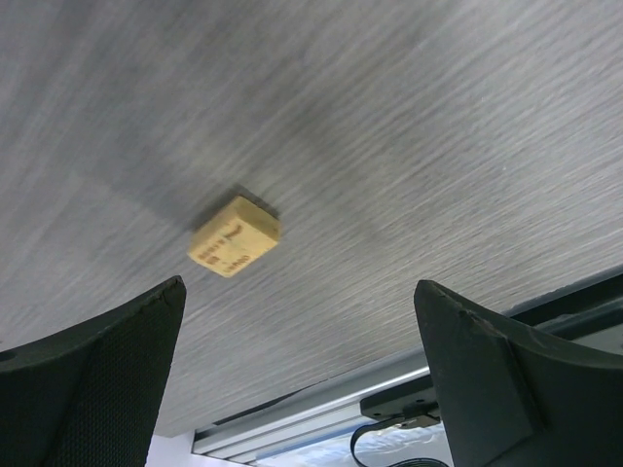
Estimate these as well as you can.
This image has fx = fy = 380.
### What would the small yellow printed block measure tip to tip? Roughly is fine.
3 centimetres.

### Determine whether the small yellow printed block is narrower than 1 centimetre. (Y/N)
N.

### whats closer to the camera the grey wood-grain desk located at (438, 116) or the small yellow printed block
The grey wood-grain desk.

